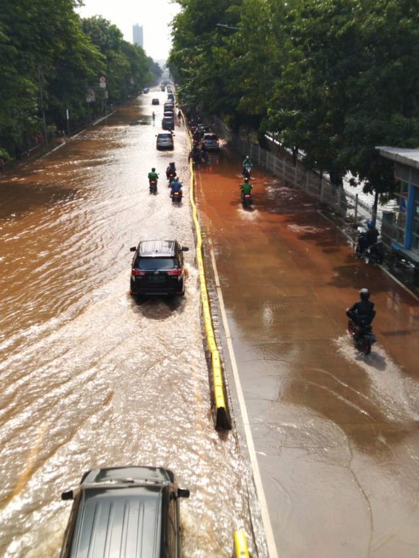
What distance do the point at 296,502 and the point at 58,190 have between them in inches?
1130

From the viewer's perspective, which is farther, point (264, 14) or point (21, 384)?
point (264, 14)

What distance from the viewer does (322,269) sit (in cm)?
1861

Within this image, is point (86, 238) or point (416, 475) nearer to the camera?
point (416, 475)

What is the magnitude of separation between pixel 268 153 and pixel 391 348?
96.7 feet

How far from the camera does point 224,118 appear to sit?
227ft

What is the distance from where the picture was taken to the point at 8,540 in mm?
7445

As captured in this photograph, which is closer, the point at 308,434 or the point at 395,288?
the point at 308,434

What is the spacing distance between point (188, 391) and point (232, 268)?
8263mm

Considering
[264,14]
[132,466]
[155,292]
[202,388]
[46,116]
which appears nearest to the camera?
[132,466]

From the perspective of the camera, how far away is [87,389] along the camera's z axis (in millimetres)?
11289

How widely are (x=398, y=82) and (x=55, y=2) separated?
27449 millimetres

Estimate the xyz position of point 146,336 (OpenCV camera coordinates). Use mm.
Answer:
(-1634, 1490, 13828)

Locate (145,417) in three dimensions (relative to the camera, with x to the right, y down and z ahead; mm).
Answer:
(-1243, 2663, 10305)

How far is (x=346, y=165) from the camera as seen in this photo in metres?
22.8

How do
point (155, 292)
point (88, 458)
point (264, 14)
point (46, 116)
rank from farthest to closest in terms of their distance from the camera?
1. point (46, 116)
2. point (264, 14)
3. point (155, 292)
4. point (88, 458)

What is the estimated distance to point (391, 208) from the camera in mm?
38469

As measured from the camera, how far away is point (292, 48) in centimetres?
3178

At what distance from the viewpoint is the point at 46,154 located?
48062mm

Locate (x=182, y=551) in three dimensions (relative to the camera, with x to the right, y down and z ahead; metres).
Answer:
(-0.36, 3.61, 7.09)

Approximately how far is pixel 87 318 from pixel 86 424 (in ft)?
16.6

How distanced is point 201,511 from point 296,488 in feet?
4.89

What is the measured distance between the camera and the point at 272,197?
102 feet
